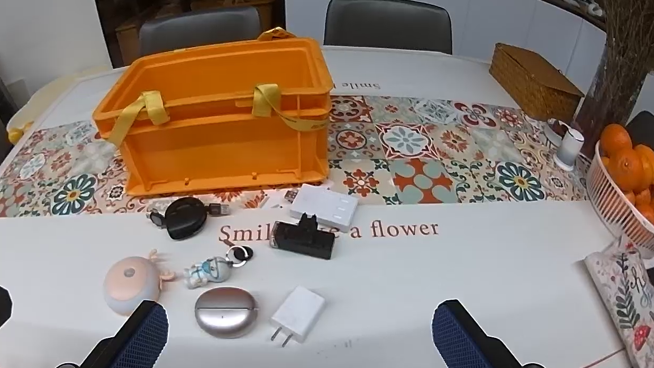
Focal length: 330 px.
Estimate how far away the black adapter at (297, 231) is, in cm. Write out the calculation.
Real size ≈ 7.0 cm
Opposite edges: (273, 226), (334, 240)
Size in the image = √((334 − 273)² + (240 − 226)²) = 63 px
Depth = focal length × real size / size in the image = 330 × 7.0 / 63 = 36.7 cm
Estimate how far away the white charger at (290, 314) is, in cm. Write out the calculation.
Real size ≈ 3.6 cm
Opposite edges: (279, 307), (311, 328)
Size in the image = √((311 − 279)² + (328 − 307)²) = 38 px
Depth = focal length × real size / size in the image = 330 × 3.6 / 38 = 31.3 cm
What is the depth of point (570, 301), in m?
0.303
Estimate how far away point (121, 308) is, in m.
0.301
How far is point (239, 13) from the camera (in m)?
0.769
